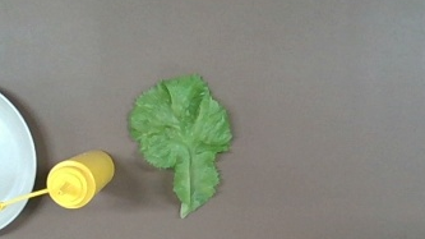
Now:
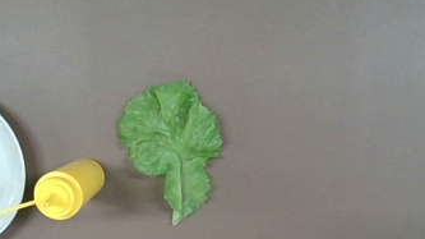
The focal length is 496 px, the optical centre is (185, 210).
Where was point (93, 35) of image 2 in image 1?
[107, 28]
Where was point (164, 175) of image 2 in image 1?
[173, 168]
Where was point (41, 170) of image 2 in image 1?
[51, 160]
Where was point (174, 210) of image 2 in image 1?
[182, 202]
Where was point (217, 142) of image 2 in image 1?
[227, 136]
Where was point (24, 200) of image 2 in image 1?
[35, 188]
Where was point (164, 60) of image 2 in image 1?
[175, 54]
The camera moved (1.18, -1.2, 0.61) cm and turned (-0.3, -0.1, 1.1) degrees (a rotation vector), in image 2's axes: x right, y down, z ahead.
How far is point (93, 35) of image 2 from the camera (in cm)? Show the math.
In image 1: (107, 28)
Lens distortion: small
Corrected for the turn = (107, 28) rotated by (0.3, 0.1, -1.1) degrees = (104, 27)
Shift in x = 104 - 93 = 11 px
Pixels from centre = 104 - 185 = -81 px
Depth = (focal length · move right - pixels from centre · move ahead) / shift = (496 · 1.18 - (-81) · 0.61) / 11 = (585.28 - (-49.41)) / 11 = 634.69 / 11 = 57.7 cm
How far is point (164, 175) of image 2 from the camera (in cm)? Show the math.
In image 1: (173, 168)
Lens distortion: small
Corrected for the turn = (173, 168) rotated by (0.3, 0.1, -1.1) degrees = (173, 166)
Shift in x = 173 - 164 = 9 px, too small to triangulate
Estimated depth ≈ 61.3 cm
